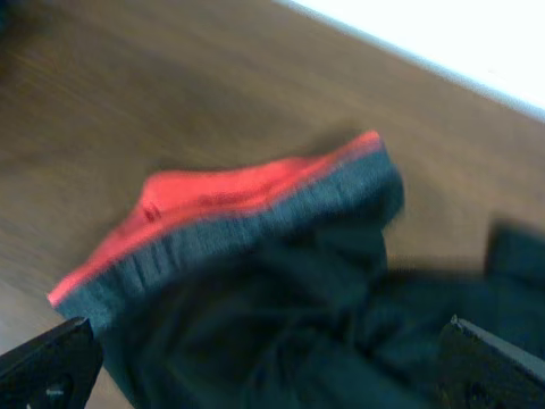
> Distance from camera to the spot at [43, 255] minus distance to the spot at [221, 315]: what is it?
Something like 0.052 m.
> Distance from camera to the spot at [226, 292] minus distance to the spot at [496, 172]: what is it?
Something like -0.103 m.
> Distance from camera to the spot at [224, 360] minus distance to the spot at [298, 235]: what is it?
Something like -0.047 m.
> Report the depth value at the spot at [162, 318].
0.288 m, roughly.
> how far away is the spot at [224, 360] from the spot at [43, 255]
They're about 0.194 m apart.
